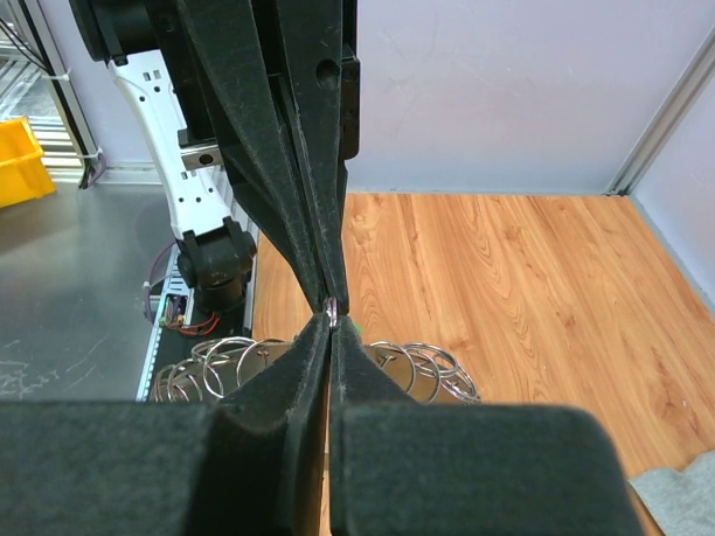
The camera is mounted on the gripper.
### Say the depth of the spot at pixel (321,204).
14.9 centimetres.

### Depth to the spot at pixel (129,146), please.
78.1 centimetres.

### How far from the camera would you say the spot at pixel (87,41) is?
43.2 centimetres.

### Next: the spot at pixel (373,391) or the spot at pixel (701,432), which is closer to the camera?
The spot at pixel (373,391).

